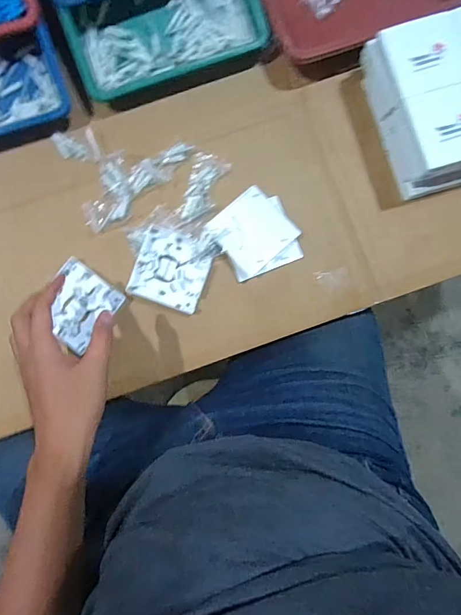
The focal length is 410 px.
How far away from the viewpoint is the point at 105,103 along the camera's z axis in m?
0.497

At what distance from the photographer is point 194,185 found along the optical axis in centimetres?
50.3

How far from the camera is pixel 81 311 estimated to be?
1.591 ft

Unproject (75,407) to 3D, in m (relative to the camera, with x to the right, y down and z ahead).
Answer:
(-0.138, 0.088, 0.350)

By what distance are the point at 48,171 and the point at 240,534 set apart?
1.509 feet

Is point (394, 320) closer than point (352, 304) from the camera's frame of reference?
No

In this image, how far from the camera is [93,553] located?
1.233 feet

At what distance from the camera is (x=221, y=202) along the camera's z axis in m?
0.544

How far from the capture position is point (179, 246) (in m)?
0.501

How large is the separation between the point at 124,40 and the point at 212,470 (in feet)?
1.693

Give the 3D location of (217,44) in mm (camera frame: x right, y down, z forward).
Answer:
(-19, -340, 512)

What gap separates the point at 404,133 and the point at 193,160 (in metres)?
0.249

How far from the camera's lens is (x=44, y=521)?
33.2cm

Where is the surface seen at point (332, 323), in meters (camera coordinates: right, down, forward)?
(0.126, 0.019, 0.532)

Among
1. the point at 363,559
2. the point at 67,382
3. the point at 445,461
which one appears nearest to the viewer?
the point at 363,559

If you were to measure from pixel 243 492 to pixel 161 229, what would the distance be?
0.309m

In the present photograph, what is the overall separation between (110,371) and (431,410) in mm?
1135

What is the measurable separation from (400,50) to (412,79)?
36mm

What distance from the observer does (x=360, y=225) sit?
53.9cm

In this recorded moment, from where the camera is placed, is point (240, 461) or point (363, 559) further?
point (240, 461)

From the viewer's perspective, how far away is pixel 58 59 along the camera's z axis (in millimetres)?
467

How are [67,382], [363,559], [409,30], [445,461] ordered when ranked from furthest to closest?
[445,461]
[409,30]
[67,382]
[363,559]

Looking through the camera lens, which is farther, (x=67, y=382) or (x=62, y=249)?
(x=62, y=249)
